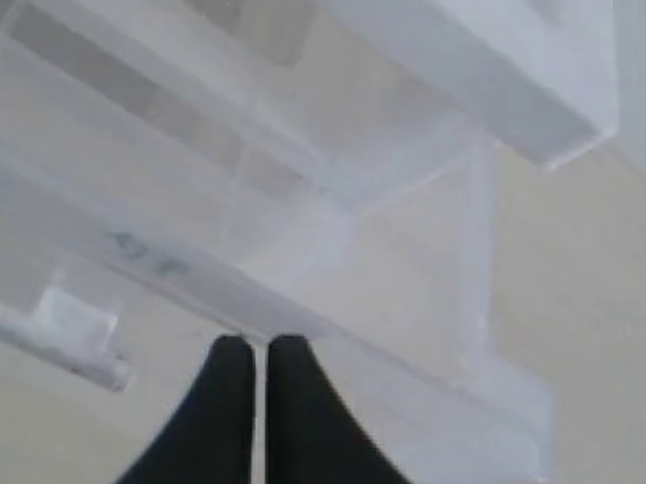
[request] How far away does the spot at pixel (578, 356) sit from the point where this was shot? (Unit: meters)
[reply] About 0.546 m.
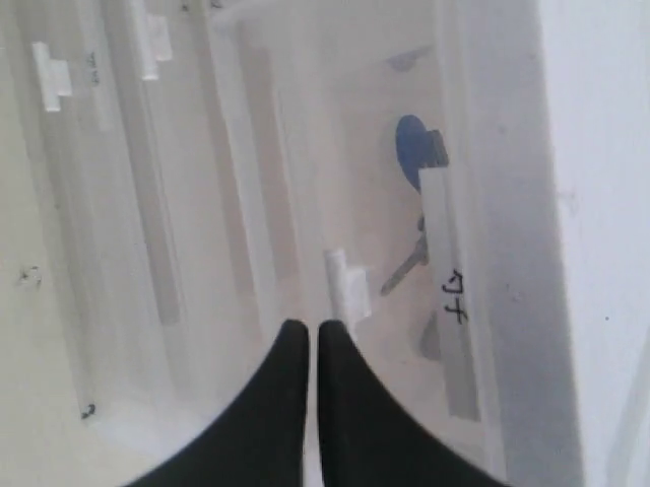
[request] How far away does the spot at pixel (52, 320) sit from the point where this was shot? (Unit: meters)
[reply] About 0.251 m.
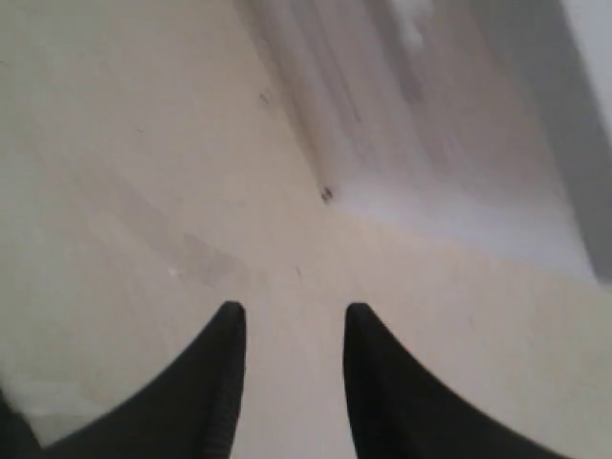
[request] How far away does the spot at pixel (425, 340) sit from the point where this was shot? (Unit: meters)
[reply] About 0.366 m.
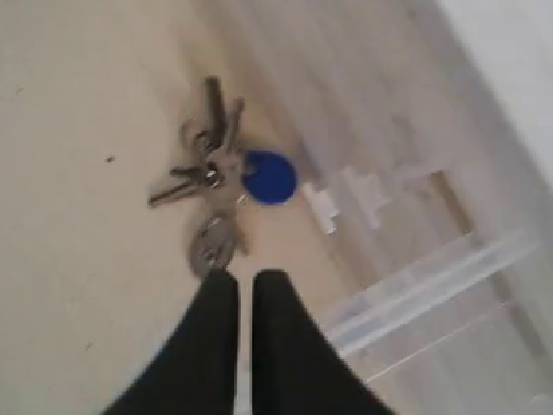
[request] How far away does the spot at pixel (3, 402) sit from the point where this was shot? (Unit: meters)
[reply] About 0.354 m.
